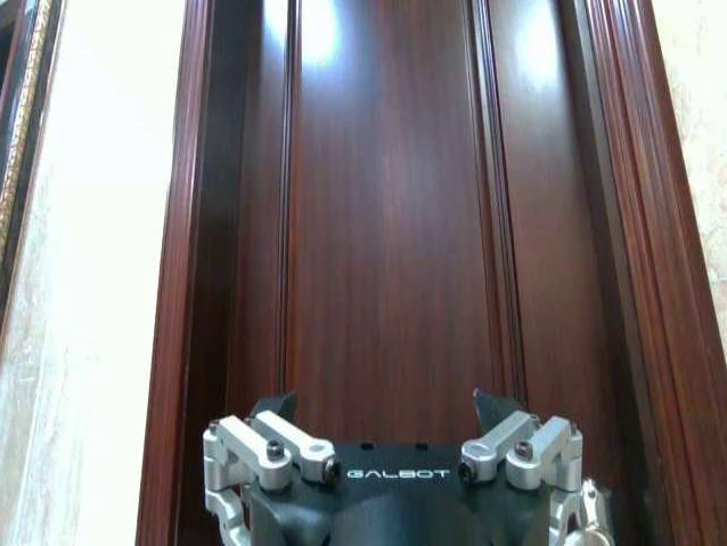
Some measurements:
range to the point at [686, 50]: 44.3 cm
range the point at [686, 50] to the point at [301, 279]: 62.8 cm
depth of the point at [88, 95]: 101.9 cm
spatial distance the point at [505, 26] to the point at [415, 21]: 18.1 cm
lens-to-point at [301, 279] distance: 74.0 cm
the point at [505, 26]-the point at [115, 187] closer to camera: The point at [505, 26]
